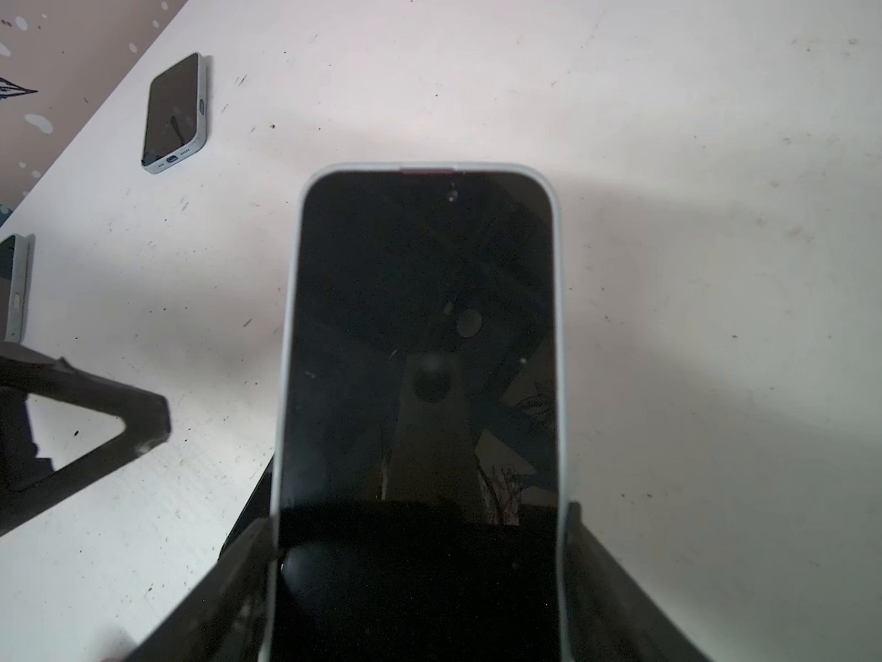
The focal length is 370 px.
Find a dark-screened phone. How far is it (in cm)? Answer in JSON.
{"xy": [421, 343], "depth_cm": 9.7}
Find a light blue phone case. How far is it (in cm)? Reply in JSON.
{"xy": [559, 343], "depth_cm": 9.6}
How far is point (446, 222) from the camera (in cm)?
10.2
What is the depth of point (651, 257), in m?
0.20
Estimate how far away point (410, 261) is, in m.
0.10
